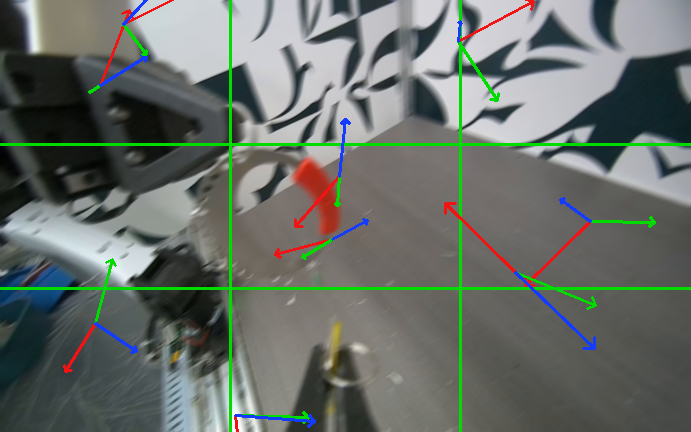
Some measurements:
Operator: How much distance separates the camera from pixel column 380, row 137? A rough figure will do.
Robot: 77 cm from the camera.
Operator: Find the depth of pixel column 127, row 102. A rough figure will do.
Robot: The camera is 13 cm from pixel column 127, row 102.
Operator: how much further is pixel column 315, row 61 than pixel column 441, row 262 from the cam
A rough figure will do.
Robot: It's 22 cm farther away.
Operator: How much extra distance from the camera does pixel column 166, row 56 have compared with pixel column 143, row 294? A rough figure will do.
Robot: 15 cm farther.
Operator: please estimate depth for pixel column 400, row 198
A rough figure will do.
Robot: Looks like 55 cm.
